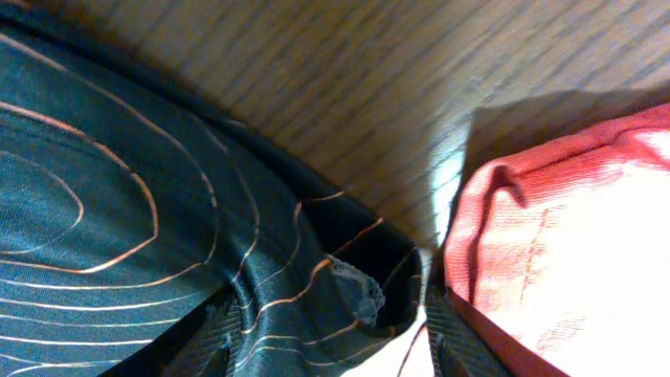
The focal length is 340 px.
can u tell if the cloth @ x=557, y=256 is left or right of gripper
Format: JSON

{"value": "right"}

As the gripper's camera sees it, which way, up or down, to aim at the cloth @ x=557, y=256? Format: JSON

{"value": "up"}

If I'm looking through this camera, how far away is the cloth @ x=557, y=256, in cm? Format: JSON

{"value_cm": 8.3}

